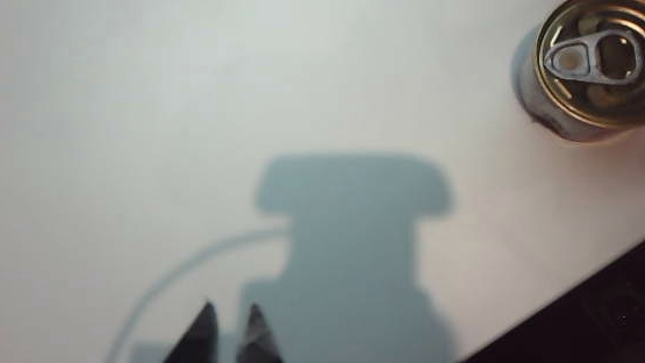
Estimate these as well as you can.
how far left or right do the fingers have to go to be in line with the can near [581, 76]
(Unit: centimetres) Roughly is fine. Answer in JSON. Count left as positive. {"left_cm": -12}
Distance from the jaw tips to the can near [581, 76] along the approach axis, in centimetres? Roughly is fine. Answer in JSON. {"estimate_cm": 11}
